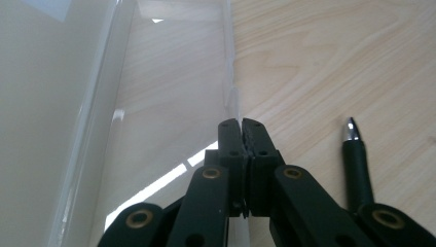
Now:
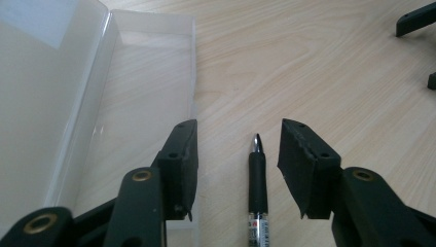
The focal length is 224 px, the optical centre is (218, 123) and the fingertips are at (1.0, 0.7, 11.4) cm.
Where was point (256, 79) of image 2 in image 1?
[339, 53]
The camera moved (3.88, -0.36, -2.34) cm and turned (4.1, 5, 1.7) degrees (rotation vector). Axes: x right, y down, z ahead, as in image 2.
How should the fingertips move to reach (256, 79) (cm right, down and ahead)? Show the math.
Match in image 1: (339, 53)
Lens distortion: small
Corrected for the turn = (339, 53) rotated by (-4.1, -5, -1.7) degrees = (311, 70)
Shift in x = 311 - 256 = 55 px
Pixels from centre = 311 - 218 = 93 px
Depth = (focal length * move right - pixels from centre * move ahead) / shift = (224 * 3.88 - 93 * (-2.34)) / 55 = (869.12 - (-217.62)) / 55 = 1086.74 / 55 = 19.8 cm
Right of the camera = (x - centre x) * depth / focal length = (256 - 218) * 19.8 / 224 = 3.4 cm
Down from the camera = (y - centre y) * depth / focal length = (79 - 123) * 19.8 / 224 = -3.9 cm
From the fingertips = (right, down, depth) - fingertips = (3.4, -3.9, 19.8) - (1.0, 0.7, 11.4) = (2.4, -4.6, 8.4) cm
If I closed now, would that point be between the fingertips? no
